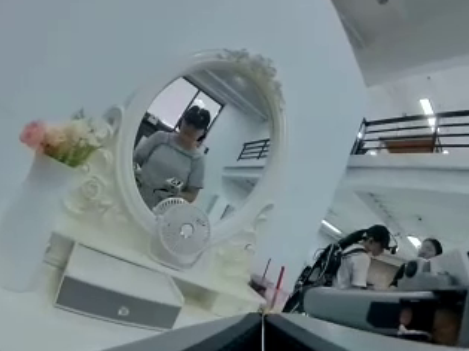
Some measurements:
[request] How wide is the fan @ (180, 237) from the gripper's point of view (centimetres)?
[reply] 15.5 centimetres
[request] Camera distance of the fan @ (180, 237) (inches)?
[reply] 23.4 inches
